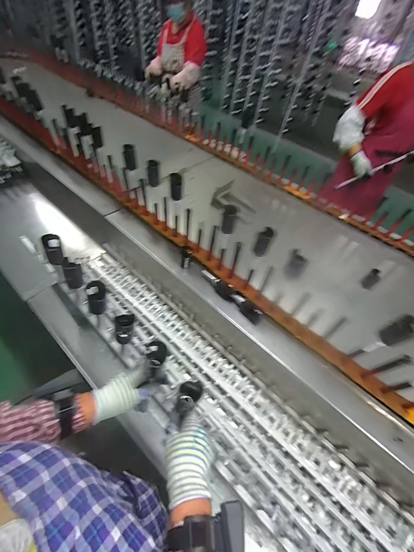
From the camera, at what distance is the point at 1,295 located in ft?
5.227

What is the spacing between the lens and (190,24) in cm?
178.9

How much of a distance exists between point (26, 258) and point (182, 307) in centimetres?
74.3

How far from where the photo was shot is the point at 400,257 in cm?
94.9

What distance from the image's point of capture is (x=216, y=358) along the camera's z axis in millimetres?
752

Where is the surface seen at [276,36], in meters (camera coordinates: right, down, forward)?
(0.562, -1.943, 1.913)

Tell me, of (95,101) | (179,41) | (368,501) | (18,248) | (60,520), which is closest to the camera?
(60,520)

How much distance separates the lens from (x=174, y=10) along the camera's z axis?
1641 millimetres

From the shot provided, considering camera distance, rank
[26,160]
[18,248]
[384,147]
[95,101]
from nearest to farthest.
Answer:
1. [18,248]
2. [26,160]
3. [384,147]
4. [95,101]

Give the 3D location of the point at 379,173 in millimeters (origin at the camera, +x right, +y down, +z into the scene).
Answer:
(945, -560, 1291)

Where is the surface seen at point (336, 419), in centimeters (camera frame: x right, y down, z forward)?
(35.1, 38.8, 64.0)

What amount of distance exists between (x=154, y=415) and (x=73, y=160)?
1.087 metres

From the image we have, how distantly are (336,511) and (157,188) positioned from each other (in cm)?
96.7

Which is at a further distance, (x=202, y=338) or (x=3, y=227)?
(x=3, y=227)

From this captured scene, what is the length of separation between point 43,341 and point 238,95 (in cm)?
272.7

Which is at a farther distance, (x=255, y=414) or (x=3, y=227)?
(x=3, y=227)

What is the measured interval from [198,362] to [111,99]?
1804 mm

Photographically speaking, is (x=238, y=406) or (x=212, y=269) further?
(x=212, y=269)

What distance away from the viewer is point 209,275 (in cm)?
75.0

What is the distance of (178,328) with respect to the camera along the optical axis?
792 millimetres

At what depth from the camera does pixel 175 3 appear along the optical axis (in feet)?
5.119

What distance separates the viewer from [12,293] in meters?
1.601

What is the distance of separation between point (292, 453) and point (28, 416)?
23.46 inches
